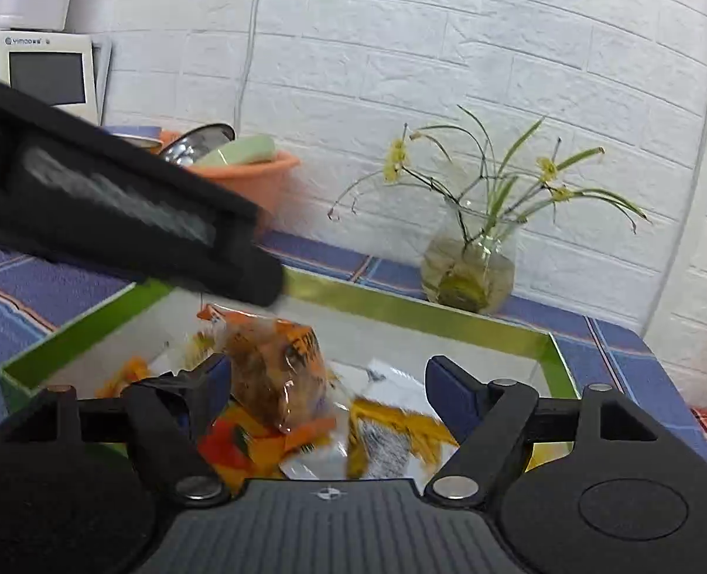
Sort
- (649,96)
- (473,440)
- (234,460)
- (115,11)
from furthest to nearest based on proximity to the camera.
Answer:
(115,11) > (649,96) > (234,460) > (473,440)

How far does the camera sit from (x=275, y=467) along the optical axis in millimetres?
162

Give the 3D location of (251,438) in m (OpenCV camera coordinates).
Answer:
(-0.041, 0.062, 0.166)

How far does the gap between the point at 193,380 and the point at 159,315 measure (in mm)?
204

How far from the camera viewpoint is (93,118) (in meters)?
0.62

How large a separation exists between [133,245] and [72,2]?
3.008 feet

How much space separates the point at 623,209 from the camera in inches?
19.42

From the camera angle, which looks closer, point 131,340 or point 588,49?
point 131,340

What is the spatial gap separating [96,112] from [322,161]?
0.43 meters

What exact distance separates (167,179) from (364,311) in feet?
0.84

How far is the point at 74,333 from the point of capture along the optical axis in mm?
194

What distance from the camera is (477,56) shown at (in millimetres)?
481

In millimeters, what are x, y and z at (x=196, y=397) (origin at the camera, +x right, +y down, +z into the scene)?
(-36, 26, 95)

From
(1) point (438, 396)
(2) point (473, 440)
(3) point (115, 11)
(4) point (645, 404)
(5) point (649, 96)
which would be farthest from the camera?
(3) point (115, 11)

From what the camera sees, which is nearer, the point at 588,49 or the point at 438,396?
the point at 438,396

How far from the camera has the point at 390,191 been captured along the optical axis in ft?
1.88

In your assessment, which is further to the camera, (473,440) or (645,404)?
(645,404)

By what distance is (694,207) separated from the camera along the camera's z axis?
1.482 feet

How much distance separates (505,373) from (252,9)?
22.74 inches

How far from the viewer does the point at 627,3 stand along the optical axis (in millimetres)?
394

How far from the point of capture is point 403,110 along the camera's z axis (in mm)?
531

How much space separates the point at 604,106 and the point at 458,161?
0.21 meters

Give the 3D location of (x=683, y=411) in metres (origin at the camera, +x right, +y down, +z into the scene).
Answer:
(0.343, 0.136, 0.343)
